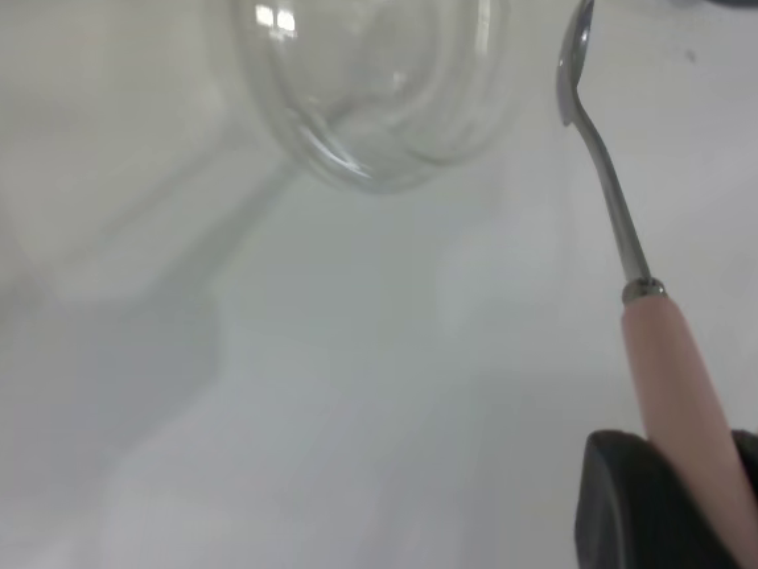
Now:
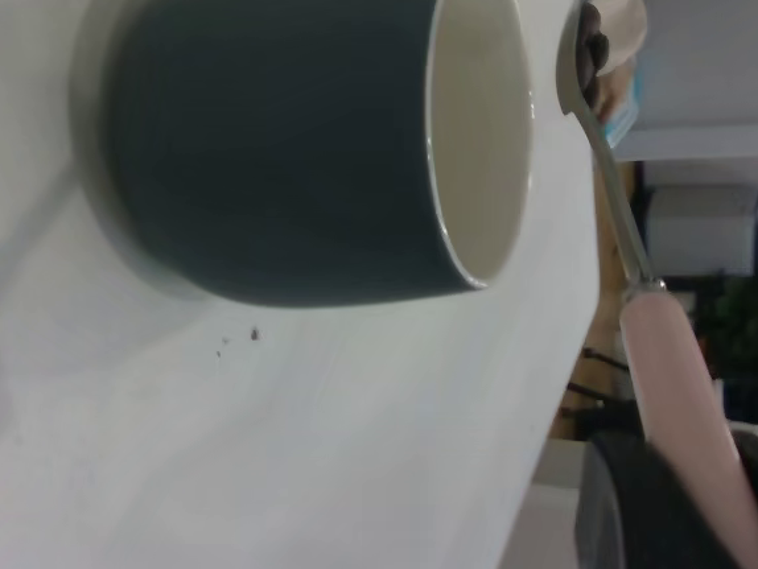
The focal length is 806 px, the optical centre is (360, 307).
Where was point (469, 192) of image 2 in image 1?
out of view
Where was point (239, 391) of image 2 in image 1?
[665, 89]
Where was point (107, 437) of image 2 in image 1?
[601, 61]
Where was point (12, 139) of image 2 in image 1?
out of view
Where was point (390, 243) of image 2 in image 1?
out of view
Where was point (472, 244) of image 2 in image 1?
out of view
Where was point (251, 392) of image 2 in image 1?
[671, 96]
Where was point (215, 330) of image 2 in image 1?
[664, 30]
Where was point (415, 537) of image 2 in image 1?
[733, 320]
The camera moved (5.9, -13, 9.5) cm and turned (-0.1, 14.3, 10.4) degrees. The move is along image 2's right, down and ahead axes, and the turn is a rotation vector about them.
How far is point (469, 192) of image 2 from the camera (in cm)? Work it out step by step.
In image 1: out of view, so can't triangulate
Estimated depth ≈ 21.8 cm
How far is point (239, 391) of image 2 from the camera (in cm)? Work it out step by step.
In image 1: (665, 89)
Lens distortion: small
Corrected for the turn = (665, 89) rotated by (0.1, -14.3, -10.4) degrees = (411, 68)
Parallax in y = 68 - 391 = -323 px
Pixels from centre = 68 - 307 = -239 px
Depth = (focal length · move down - pixels from centre · move ahead) / parallax = (806 · (-13) - (-239) · 9.5) / (-323) = (-10478 - (-2270.5)) / (-323) = -8207.5 / (-323) = 25.4 cm
